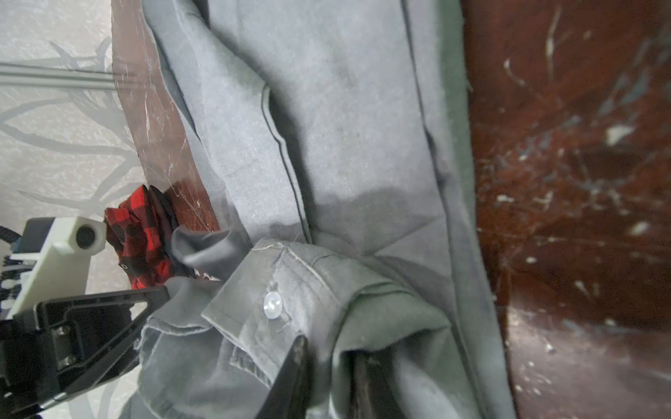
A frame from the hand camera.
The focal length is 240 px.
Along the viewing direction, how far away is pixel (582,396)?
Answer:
approx. 3.2 in
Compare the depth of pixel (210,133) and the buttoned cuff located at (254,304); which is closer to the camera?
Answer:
the buttoned cuff located at (254,304)
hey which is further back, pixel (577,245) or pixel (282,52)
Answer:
pixel (282,52)
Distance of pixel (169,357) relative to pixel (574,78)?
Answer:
approx. 8.0 in
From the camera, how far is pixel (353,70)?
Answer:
approx. 3.8 in
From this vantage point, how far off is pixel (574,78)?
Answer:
approx. 2.6 in
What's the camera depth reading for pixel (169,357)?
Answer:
approx. 5.1 in
